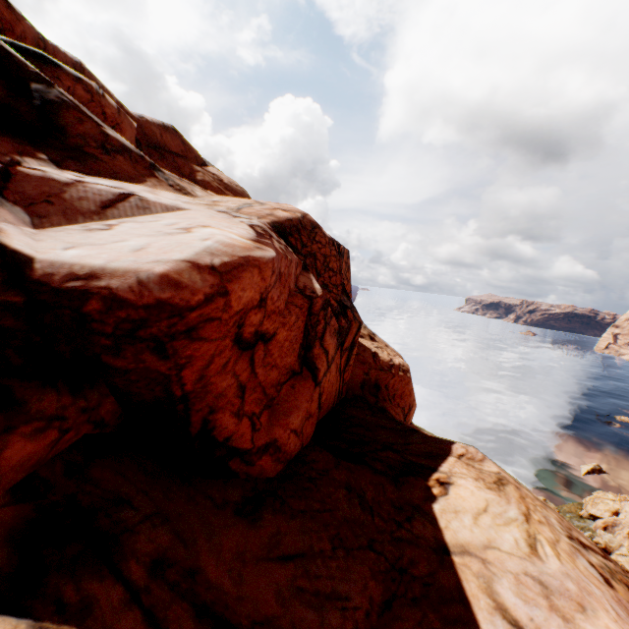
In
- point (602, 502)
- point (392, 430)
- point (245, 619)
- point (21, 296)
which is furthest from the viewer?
point (602, 502)

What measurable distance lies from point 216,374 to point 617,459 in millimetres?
59296

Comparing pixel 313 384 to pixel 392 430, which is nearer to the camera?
pixel 313 384

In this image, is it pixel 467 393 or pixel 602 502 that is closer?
pixel 602 502

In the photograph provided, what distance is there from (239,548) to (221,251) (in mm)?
5713

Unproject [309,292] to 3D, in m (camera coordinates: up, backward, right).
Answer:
(0.72, -10.27, -0.18)

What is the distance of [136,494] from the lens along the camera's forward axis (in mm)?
5848

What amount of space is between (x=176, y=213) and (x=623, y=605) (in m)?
14.3

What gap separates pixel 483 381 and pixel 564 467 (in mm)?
32470

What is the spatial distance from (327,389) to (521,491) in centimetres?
621

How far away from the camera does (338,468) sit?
8812mm

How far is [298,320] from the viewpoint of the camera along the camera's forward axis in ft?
30.8

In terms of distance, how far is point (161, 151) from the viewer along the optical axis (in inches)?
848

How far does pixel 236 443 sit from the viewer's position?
7180mm

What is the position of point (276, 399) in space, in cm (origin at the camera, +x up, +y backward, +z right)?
(-235, -870, -105)

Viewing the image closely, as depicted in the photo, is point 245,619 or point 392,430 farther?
point 392,430

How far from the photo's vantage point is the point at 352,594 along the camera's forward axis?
18.7 feet

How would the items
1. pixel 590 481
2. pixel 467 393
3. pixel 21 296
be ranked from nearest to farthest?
pixel 21 296
pixel 590 481
pixel 467 393

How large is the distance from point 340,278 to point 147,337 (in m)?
9.03

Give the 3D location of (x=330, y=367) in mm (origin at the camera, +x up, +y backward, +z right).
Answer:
(-1851, -11070, 571)

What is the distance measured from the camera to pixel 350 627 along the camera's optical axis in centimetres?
520

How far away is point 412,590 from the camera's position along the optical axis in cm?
606

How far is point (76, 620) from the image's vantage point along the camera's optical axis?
3.72m
